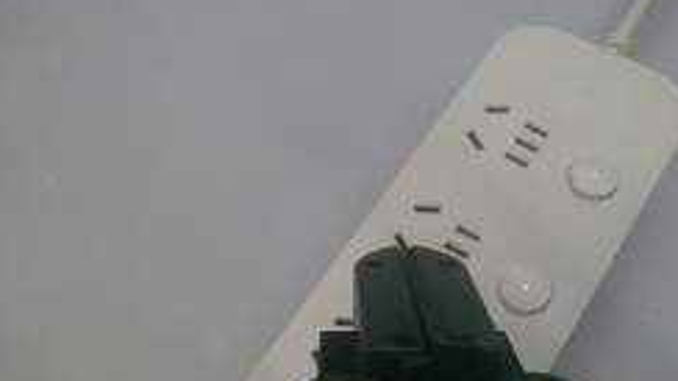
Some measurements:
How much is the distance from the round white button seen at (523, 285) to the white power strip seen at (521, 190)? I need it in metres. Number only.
0.030
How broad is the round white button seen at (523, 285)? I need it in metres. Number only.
0.014
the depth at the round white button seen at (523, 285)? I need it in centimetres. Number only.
16.8
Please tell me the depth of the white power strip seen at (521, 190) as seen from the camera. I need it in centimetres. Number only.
18.0
